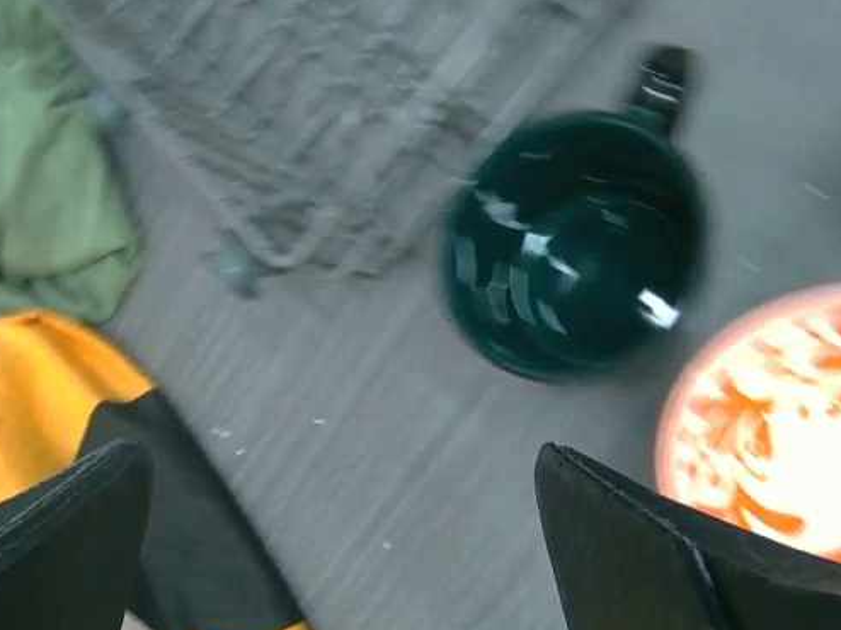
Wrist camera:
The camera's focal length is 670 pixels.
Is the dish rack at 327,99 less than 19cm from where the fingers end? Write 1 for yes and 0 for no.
0
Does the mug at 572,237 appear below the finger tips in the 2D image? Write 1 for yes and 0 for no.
0
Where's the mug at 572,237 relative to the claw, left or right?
Right
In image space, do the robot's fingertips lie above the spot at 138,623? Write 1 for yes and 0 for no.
1
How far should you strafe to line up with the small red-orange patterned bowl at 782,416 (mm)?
158mm right
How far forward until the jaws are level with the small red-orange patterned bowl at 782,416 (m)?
0.060m
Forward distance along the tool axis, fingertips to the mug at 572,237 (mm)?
134mm
